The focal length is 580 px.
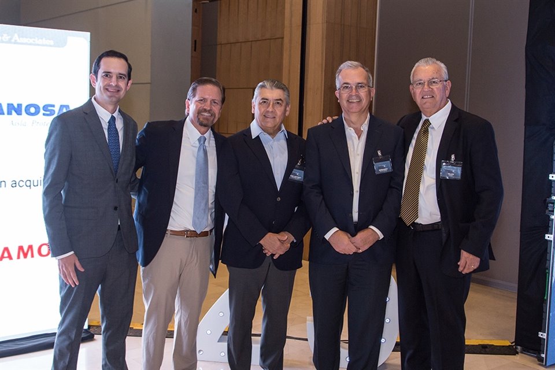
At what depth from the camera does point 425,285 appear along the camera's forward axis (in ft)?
10.1

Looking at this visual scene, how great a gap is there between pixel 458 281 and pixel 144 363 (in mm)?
1751

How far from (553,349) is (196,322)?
250cm

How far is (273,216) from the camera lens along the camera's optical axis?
3.16 meters

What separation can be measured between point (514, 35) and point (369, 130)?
3619mm

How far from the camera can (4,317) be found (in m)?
3.82

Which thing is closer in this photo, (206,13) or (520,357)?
(520,357)

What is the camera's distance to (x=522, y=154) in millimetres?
5953

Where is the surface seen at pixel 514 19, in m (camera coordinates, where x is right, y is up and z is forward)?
(2.40, 1.67, 5.88)

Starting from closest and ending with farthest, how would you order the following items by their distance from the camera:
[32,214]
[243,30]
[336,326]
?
[336,326] → [32,214] → [243,30]

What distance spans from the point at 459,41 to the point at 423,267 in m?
4.07

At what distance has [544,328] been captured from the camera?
399 centimetres

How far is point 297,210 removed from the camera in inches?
128

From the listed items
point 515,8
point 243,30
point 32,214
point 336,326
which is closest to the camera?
point 336,326

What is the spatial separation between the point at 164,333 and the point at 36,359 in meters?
1.16

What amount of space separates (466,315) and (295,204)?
8.95ft

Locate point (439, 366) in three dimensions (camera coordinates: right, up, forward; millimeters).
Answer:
(865, -966, 3094)

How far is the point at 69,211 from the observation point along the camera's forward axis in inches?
111

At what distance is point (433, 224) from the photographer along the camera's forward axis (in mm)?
3027

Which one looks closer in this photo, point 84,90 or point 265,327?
point 265,327

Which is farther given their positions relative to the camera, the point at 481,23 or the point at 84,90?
the point at 481,23

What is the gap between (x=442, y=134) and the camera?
3.06m

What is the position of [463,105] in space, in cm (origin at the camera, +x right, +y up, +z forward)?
(204, 87, 638)
